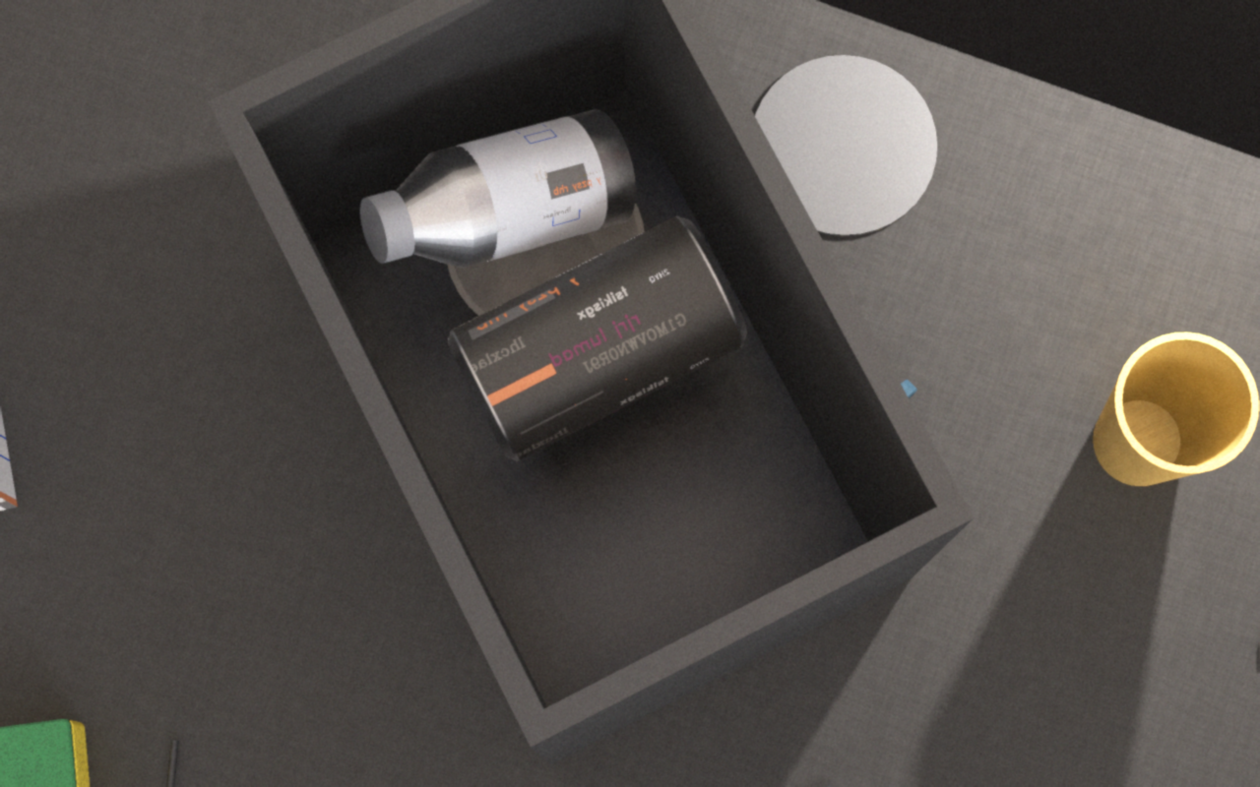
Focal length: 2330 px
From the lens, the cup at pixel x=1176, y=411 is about 1.157 m away.
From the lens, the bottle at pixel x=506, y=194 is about 1.032 m away.
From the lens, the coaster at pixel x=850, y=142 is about 1.194 m away.
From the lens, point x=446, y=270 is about 1.183 m away.
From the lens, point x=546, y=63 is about 1.103 m away.
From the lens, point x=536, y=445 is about 1.037 m away.
